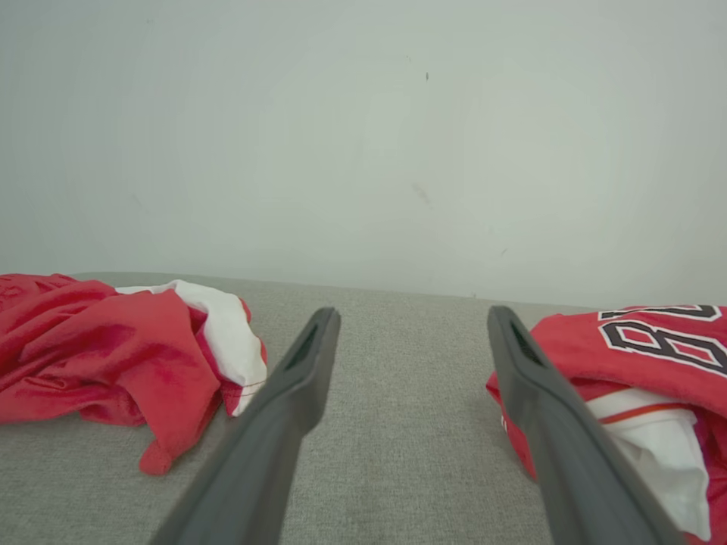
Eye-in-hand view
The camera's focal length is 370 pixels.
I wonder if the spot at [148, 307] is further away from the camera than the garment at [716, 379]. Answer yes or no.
Yes.
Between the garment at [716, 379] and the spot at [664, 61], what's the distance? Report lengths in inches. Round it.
Approx. 23 inches.
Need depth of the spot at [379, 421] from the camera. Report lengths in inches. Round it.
Approx. 9 inches.
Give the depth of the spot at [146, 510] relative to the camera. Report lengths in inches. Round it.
Approx. 7 inches.
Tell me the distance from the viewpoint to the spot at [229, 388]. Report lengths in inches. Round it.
Approx. 9 inches.
